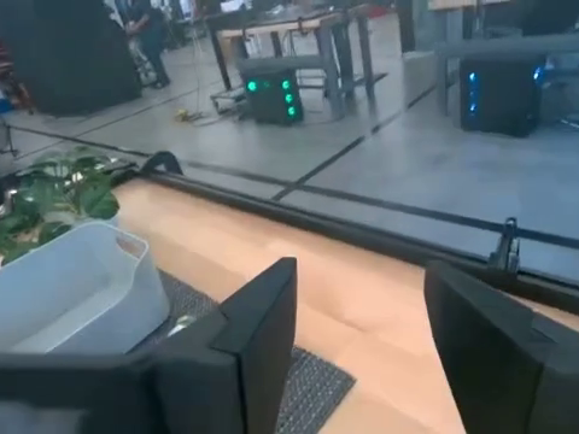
**Question:** how far is it pixel (276,122) to pixel (538,39)
Report lengths in metres.
**Answer:** 1.87

**Question:** Which of these two is further from the camera: pixel (491,345), pixel (374,93)?
**Answer:** pixel (374,93)

**Question:** Work out how far pixel (304,104) is from the camera's viewpoint. Report lengths in metres.
**Answer:** 3.15

**Question:** Kindly provide the distance between pixel (374,93) and pixel (331,392). Report lengths in metres.
**Answer:** 3.15

**Question:** For the log: distance between pixel (188,83) and pixel (491,345)? Report lengths in metres.
**Answer:** 4.20

**Question:** How much more distant from the viewpoint is pixel (188,83) than pixel (331,392)? Report lengths in metres.
**Answer:** 3.62

